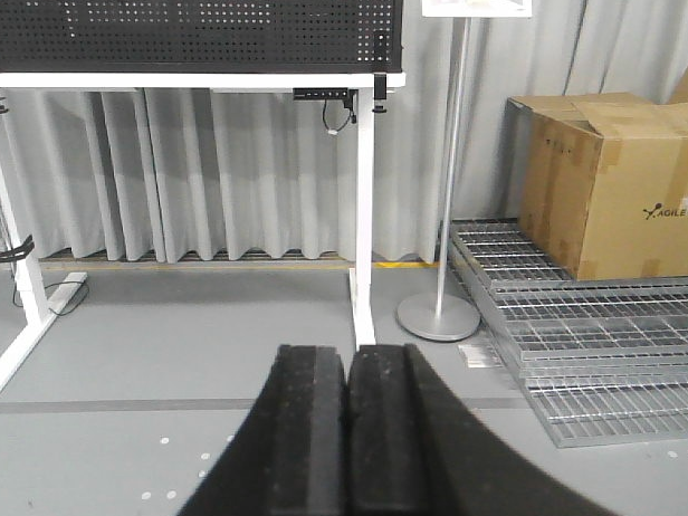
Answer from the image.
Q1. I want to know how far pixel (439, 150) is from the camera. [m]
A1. 2.06 m

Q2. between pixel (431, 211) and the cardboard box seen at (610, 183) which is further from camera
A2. pixel (431, 211)

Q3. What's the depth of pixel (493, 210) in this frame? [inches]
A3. 94 in

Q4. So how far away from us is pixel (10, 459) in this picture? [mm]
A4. 1317 mm

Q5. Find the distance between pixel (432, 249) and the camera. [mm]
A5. 2232 mm

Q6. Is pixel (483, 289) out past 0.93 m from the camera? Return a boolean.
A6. true

